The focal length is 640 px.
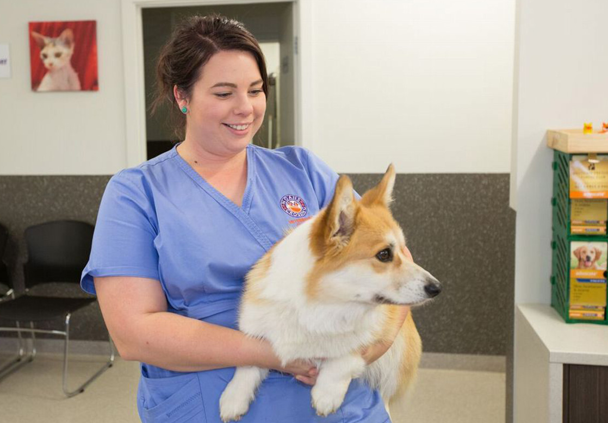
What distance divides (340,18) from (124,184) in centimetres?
273

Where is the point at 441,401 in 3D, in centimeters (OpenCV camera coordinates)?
(75, 104, 352)

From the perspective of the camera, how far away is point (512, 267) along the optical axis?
3474 mm

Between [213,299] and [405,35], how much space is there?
278 centimetres

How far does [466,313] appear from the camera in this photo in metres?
3.94

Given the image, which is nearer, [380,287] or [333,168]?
[380,287]

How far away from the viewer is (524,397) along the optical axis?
83.3 inches

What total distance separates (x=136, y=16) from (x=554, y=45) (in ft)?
8.89

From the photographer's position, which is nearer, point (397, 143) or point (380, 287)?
point (380, 287)

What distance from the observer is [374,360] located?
4.64ft

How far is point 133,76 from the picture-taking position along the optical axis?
3.99 m

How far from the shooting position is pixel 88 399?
3.57m

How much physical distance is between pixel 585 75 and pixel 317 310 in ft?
4.51

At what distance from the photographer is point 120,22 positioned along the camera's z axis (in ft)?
13.1

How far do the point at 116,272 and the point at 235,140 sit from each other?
37 centimetres

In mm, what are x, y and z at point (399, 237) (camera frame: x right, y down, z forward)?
(201, 55, 1339)

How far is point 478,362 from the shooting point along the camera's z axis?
3960 mm

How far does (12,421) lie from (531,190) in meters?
2.80

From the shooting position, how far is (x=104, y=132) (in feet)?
13.4

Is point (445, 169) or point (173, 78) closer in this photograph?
point (173, 78)

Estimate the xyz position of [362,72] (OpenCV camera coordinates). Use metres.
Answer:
(0.35, -0.83, 3.82)
